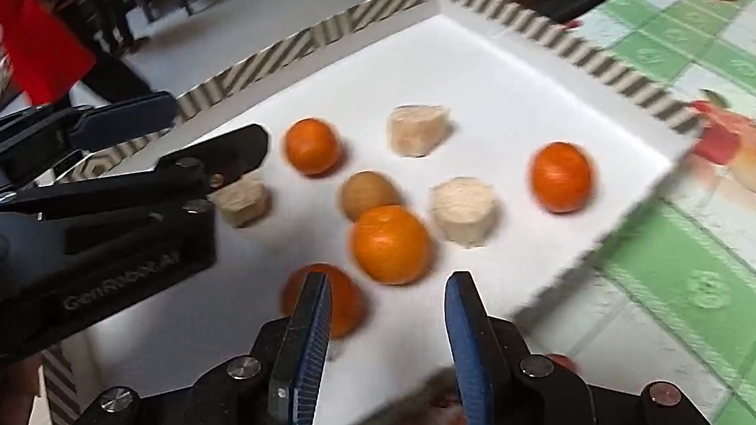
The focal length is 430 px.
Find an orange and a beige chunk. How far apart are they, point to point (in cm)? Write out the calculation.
Orange: pixel (391, 242), depth ≈ 16.7 cm
Beige chunk: pixel (418, 129), depth ≈ 22.3 cm
Offset across the image ≈ 5.3 cm
Depth offset = 22.3 − 16.7 = 5.6 cm
Total distance = √(offset across the image² + depth offset²) = √(5.3² + 5.6²) = 7.7 cm
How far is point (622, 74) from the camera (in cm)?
20.5
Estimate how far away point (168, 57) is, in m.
2.332
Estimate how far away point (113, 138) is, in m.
0.168
